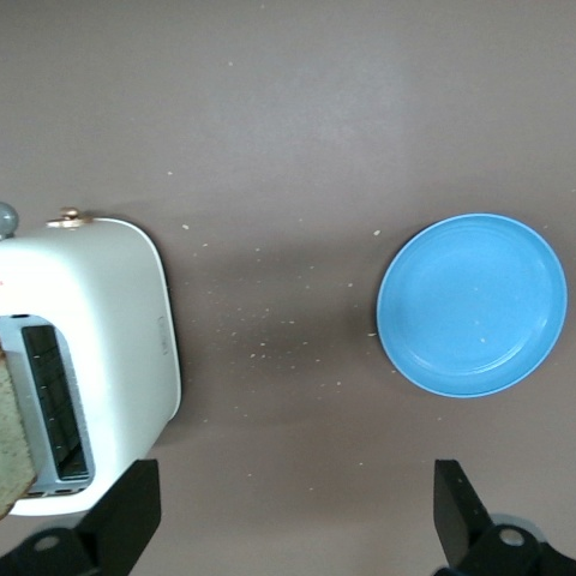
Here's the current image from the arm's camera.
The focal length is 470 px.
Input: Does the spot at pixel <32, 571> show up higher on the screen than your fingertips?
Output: No
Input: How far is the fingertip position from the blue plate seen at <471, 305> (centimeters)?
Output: 37.6 cm
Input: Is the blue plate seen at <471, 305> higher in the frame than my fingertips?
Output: Yes
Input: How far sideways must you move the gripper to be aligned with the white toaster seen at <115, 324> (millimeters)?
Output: Left by 161 mm
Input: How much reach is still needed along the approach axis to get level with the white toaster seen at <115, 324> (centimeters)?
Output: 21.1 cm
